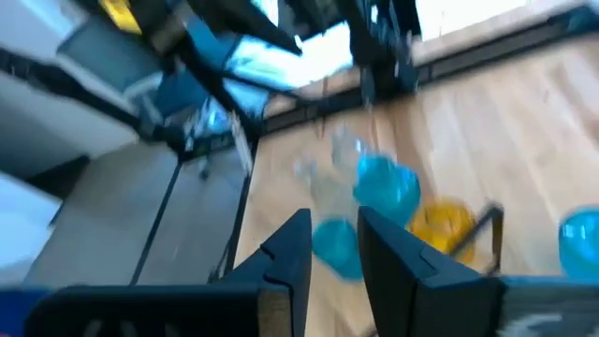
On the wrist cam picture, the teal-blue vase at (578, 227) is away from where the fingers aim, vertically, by 11.4 cm down.
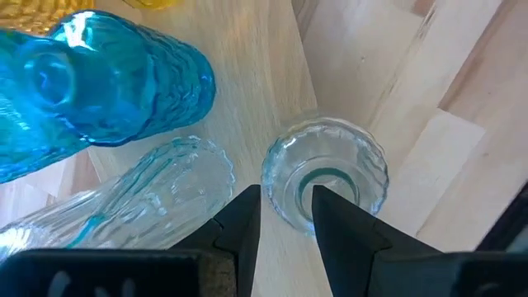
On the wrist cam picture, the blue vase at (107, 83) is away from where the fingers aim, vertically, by 4.4 cm up.
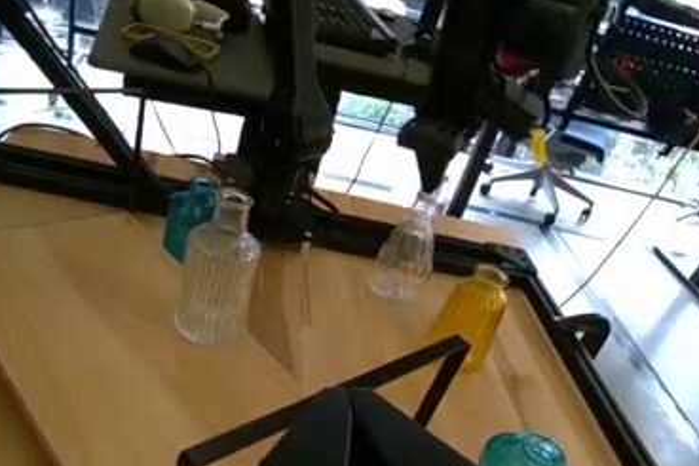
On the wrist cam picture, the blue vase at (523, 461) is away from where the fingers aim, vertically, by 19.9 cm down.
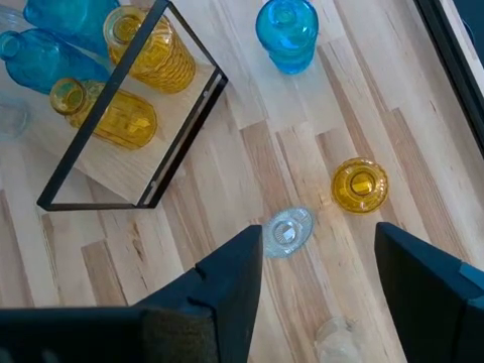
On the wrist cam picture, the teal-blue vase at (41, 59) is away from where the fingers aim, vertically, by 5.5 cm up.
